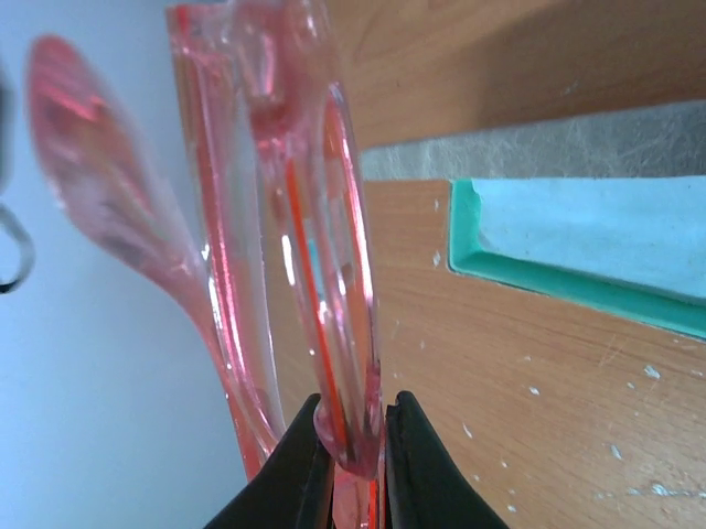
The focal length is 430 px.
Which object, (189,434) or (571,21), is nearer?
(571,21)

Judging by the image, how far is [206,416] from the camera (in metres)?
0.746

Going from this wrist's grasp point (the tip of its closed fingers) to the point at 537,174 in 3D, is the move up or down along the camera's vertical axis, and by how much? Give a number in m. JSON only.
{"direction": "up", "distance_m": 0.060}

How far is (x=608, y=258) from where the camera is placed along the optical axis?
195 mm

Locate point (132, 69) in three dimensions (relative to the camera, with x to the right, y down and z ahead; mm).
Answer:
(-314, -275, 610)

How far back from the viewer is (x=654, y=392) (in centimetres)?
18.5

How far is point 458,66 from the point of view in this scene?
10.73 inches

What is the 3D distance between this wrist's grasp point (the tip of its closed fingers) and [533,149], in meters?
0.094

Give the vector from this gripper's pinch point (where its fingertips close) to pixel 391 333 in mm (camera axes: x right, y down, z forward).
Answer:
(32, 28, 277)

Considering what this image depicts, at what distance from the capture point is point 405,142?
190 mm

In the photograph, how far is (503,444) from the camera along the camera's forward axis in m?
0.267

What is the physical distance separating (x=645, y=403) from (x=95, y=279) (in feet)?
2.268

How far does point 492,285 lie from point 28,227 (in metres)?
0.641

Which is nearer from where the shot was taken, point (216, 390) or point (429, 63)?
point (429, 63)

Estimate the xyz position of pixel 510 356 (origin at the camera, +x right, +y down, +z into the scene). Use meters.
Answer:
(0.094, 0.056, 0.257)

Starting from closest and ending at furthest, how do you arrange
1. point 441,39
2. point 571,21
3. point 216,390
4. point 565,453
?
point 571,21 < point 565,453 < point 441,39 < point 216,390

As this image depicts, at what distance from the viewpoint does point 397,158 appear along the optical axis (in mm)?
197

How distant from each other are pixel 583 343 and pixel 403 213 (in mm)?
168

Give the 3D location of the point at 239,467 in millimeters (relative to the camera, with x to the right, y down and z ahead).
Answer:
(-206, 376, 785)

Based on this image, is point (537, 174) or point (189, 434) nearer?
point (537, 174)

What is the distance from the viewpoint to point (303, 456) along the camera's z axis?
6.5cm

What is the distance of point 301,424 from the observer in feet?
0.248

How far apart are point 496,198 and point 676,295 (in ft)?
0.336

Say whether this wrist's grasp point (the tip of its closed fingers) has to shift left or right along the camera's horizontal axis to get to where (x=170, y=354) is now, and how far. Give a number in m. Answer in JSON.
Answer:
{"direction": "left", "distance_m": 0.301}

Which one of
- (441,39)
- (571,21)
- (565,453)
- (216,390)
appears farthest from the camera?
(216,390)

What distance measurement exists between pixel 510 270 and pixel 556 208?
0.042 metres

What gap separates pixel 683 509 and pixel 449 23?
0.937 feet
